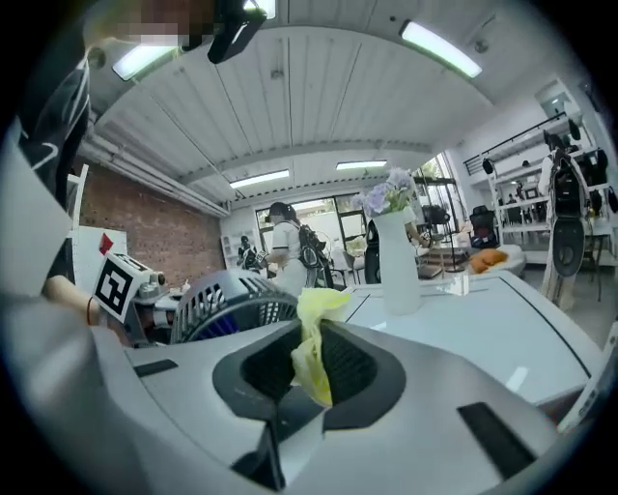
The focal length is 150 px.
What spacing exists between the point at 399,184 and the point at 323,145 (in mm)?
2845

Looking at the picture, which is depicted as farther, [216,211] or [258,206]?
[258,206]

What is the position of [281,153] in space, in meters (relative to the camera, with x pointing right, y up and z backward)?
(-0.558, 1.751, -2.340)

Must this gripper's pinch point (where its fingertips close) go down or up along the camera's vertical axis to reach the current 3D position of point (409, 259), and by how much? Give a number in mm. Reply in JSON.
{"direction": "up", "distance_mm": 30}

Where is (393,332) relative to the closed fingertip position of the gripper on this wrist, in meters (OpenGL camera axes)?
(0.172, -0.115, -0.143)

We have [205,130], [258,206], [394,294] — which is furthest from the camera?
[258,206]

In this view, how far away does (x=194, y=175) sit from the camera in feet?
7.036

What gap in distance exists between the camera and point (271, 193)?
13.544ft

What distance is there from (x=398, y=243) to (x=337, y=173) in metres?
4.086

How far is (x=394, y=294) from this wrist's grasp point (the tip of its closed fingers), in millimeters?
282

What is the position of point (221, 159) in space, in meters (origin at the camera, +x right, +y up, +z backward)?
(-1.636, 1.632, -2.131)

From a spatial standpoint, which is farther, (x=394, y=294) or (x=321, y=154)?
(x=321, y=154)

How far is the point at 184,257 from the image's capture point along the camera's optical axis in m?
2.325

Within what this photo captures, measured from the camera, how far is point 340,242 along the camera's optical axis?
4.550 meters

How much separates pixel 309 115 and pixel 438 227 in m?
5.888

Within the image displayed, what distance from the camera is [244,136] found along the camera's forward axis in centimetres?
181.5

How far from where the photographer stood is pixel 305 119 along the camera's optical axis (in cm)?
175.7

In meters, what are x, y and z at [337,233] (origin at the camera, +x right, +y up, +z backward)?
(0.804, 0.500, -4.542)

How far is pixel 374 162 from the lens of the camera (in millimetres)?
2717

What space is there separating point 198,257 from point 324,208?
3.707 metres

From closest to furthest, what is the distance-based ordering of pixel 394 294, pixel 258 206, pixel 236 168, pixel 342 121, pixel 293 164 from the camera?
pixel 394 294 < pixel 342 121 < pixel 236 168 < pixel 293 164 < pixel 258 206

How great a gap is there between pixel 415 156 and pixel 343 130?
2.340 meters

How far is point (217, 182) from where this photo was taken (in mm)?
2763

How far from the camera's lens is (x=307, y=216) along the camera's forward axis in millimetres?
4411

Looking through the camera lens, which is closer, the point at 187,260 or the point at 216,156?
the point at 216,156

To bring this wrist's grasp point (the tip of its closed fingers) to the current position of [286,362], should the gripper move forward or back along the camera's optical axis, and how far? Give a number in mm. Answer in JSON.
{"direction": "back", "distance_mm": 22}

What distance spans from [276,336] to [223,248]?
4429mm
